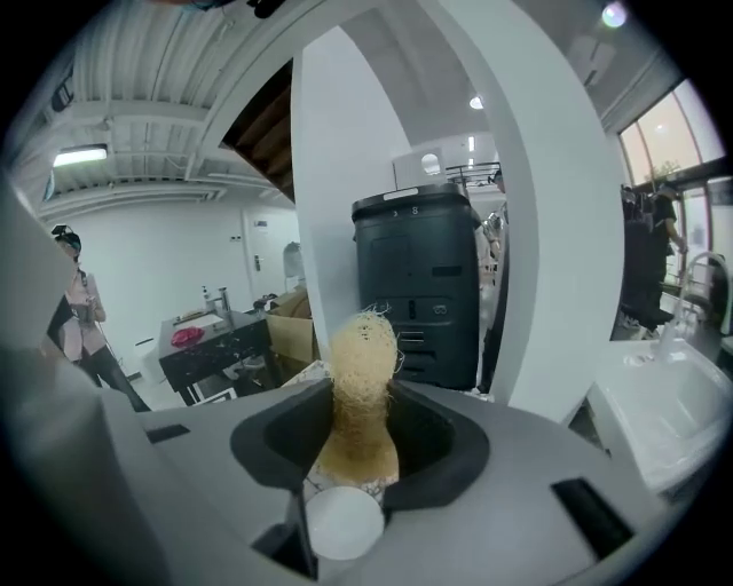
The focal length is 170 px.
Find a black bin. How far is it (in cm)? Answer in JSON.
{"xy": [416, 243], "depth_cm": 63.9}
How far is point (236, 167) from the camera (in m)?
1.872
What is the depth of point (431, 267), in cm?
63.8
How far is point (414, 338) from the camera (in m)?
0.726
